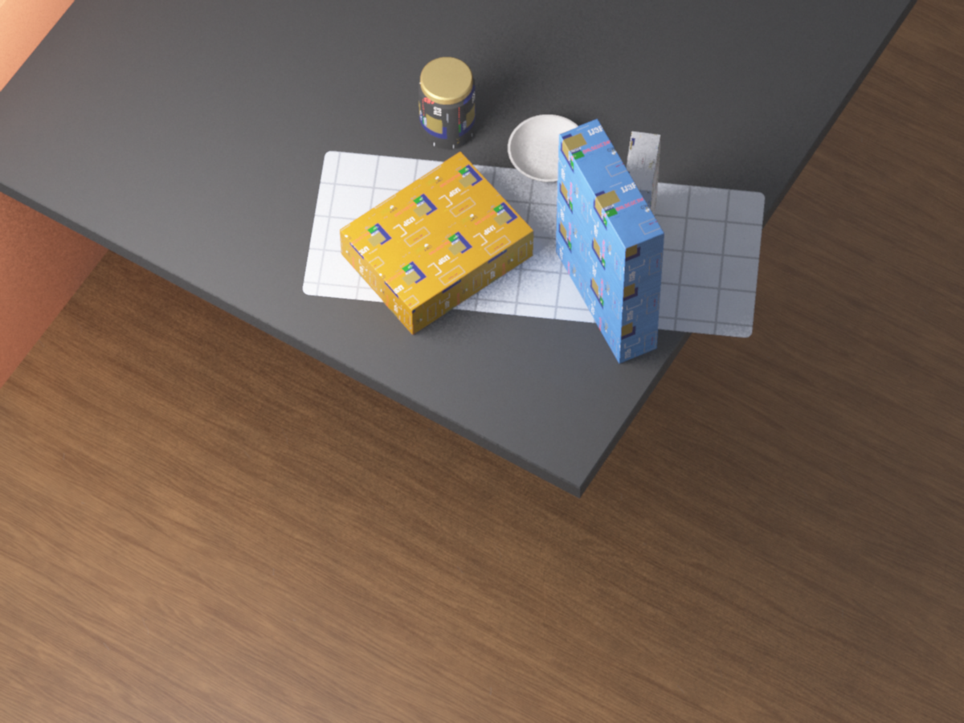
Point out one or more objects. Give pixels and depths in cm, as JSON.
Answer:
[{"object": "bowl", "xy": [538, 146], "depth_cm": 535.6}, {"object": "jar", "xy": [447, 103], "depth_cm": 526.2}]

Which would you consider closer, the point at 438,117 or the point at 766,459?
the point at 438,117

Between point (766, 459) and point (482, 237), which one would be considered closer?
point (482, 237)

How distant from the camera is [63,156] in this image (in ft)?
17.572

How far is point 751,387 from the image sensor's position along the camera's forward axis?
5911mm

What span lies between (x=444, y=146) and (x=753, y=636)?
909 mm

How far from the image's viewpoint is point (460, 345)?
5.197m

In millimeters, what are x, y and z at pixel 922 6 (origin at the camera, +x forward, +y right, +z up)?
(6277, 720, 581)

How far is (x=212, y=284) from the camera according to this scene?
5248 millimetres

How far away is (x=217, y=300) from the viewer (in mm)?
5246

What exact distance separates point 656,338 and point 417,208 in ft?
1.228

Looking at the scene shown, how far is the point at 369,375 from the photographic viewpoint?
5173 millimetres

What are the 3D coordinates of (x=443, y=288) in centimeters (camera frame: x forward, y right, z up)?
(516.6, -5.2, 9.8)

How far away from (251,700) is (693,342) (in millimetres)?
904

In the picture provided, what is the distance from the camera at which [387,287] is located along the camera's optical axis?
518.2cm

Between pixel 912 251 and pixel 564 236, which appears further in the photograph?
pixel 912 251

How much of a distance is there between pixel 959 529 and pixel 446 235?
104.8 centimetres

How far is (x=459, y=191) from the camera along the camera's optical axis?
524.5 cm
